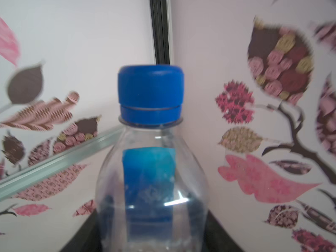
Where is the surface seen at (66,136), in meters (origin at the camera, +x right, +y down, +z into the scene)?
(-0.254, 0.023, 0.324)

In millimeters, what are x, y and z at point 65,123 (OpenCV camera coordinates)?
(-248, -6, 311)

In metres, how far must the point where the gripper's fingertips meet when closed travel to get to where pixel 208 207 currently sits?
0.497

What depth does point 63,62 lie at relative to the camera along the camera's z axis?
267 mm

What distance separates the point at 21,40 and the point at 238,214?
61.4 centimetres

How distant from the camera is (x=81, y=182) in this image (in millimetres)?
401

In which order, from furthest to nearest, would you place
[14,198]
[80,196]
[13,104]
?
[80,196]
[14,198]
[13,104]

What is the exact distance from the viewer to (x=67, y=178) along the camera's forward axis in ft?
1.205

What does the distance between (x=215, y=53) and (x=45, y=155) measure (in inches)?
17.53

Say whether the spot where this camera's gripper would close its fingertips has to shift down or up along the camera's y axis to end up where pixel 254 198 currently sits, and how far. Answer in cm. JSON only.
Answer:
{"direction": "down", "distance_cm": 11.0}

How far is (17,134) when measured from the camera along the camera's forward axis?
0.259 m

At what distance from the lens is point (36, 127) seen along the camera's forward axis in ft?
0.904

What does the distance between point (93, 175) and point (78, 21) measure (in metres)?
0.383

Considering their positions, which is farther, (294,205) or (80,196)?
(80,196)

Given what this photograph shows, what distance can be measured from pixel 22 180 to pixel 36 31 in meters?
0.281

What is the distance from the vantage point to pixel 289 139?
0.860ft

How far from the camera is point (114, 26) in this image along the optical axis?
30.8 cm

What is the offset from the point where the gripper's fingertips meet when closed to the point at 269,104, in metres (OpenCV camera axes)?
(0.183, -0.082, 0.168)

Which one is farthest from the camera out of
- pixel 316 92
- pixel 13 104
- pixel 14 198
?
pixel 14 198

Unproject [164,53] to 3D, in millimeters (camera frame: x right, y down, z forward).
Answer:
(-13, -188, 385)

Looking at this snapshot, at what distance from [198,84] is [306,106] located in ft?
0.641

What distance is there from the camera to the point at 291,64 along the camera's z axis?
223mm

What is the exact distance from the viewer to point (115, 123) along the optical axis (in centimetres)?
39.8

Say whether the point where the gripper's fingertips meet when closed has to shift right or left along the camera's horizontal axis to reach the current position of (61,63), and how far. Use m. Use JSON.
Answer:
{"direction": "left", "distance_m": 0.211}

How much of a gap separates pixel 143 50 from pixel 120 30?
7.3 centimetres

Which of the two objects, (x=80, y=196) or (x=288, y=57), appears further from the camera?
(x=80, y=196)

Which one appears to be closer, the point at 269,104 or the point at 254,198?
the point at 269,104
